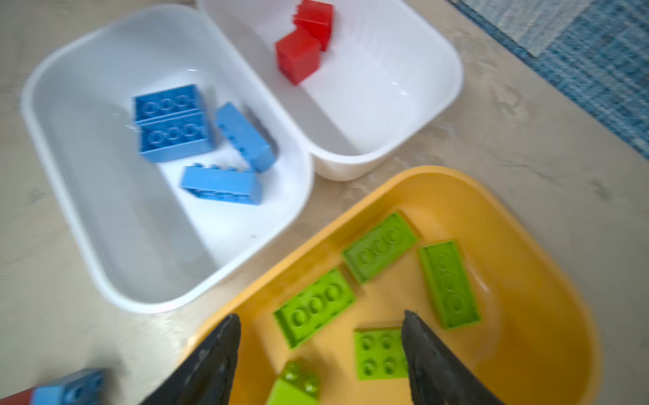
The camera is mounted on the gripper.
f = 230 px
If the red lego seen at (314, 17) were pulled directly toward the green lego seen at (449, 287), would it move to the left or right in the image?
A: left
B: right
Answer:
B: right
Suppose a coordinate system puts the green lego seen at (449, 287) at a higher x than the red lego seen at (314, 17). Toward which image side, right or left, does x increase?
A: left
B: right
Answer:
B: right
